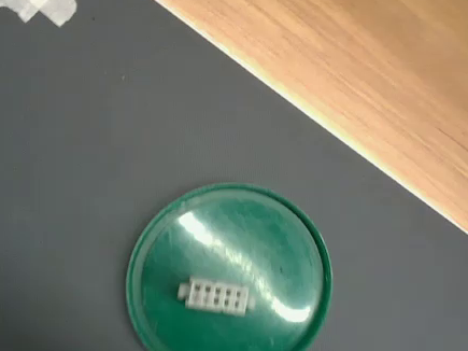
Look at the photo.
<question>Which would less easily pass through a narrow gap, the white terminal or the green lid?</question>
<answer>the green lid</answer>
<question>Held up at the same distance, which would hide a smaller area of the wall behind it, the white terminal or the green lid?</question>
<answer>the white terminal</answer>
